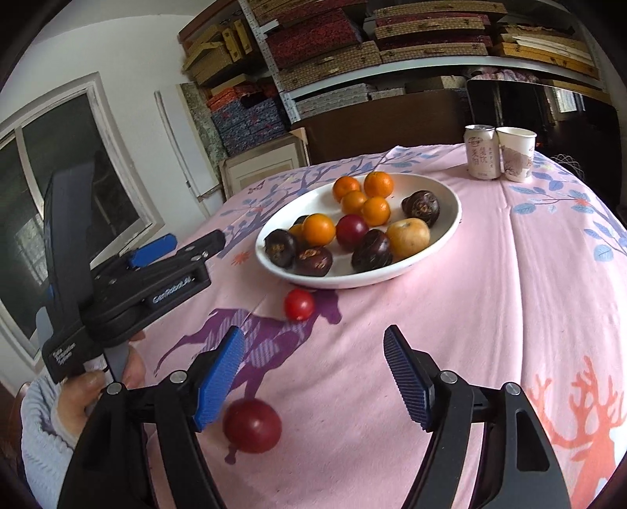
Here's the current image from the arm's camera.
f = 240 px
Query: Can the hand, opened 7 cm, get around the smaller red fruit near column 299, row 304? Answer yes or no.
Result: Yes
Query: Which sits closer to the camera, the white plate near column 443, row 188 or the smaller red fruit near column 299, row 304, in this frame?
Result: The smaller red fruit
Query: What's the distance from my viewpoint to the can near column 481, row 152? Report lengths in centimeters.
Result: ~28.6 cm
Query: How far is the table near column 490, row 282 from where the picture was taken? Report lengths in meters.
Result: ~0.172 m
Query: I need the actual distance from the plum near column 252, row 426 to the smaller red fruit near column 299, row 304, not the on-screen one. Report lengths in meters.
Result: ~0.111 m
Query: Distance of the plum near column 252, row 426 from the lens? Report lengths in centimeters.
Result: ~11.9 cm
